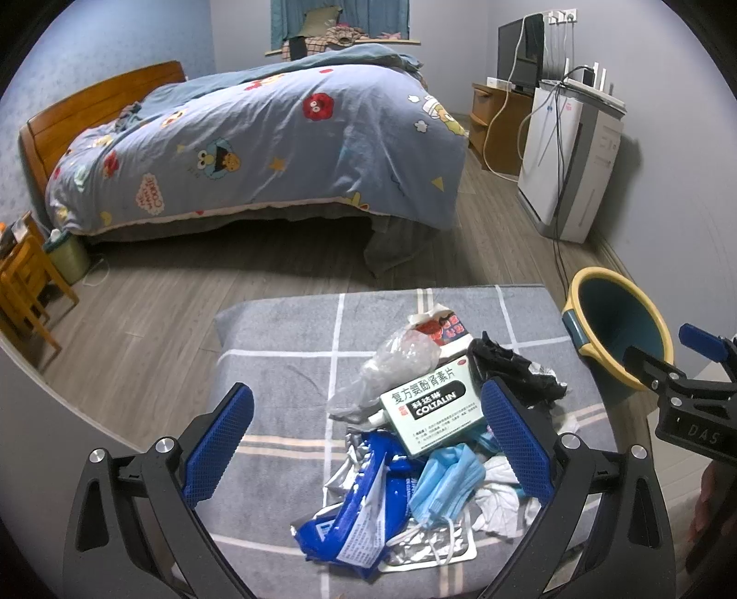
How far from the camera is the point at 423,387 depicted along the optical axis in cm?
27.6

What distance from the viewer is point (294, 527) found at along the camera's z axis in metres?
0.191

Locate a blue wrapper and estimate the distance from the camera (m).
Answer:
(355, 521), 0.183 m

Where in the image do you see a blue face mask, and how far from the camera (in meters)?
[445,484], 0.219 meters

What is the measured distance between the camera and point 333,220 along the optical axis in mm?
993

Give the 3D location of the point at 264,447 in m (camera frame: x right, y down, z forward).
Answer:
(-0.117, 0.161, 0.274)

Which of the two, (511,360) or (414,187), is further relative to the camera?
(414,187)

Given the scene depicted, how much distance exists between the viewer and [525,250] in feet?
2.897

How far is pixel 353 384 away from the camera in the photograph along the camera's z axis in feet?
0.999

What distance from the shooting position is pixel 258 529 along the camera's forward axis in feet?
0.685

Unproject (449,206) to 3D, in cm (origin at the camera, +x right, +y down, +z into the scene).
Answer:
(19.5, -23.9, 64.3)

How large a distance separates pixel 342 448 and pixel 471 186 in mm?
1304

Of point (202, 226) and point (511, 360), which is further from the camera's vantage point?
point (202, 226)

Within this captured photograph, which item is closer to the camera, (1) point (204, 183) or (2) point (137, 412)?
(2) point (137, 412)

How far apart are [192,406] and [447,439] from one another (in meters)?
0.569

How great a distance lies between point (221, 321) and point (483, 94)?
1.685 meters

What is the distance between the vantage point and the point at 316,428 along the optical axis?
0.294 meters

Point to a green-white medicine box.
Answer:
(431,406)

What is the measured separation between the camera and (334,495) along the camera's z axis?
0.242m

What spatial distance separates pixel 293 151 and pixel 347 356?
0.526m
